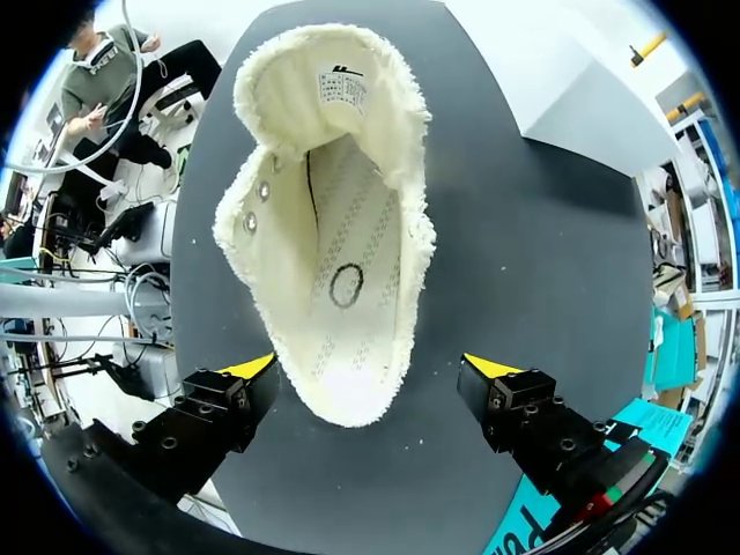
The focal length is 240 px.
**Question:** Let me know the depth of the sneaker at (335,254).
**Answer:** ~17.4 cm.

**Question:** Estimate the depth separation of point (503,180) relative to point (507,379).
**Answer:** ~12.0 cm.

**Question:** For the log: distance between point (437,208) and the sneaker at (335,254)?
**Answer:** ~9.0 cm.

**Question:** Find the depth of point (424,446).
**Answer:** ~17.4 cm.

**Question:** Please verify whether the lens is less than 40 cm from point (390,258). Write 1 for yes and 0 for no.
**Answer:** 1

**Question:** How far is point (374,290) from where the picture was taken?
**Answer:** ~17.3 cm.

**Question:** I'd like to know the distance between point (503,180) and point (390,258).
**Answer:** ~13.6 cm.

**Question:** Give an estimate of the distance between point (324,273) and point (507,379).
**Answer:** ~13.6 cm.

